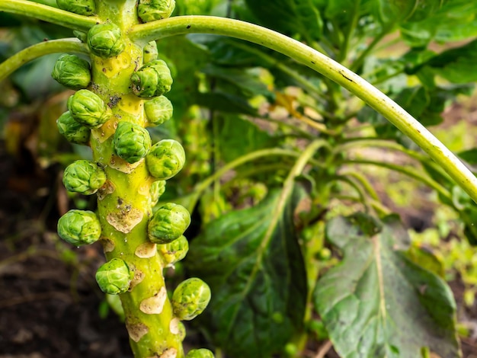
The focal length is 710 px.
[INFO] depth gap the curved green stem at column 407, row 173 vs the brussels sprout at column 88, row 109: 36 cm.
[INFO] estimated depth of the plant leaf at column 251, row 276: 93 cm.
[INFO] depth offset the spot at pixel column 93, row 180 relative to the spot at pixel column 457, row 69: -27 cm.
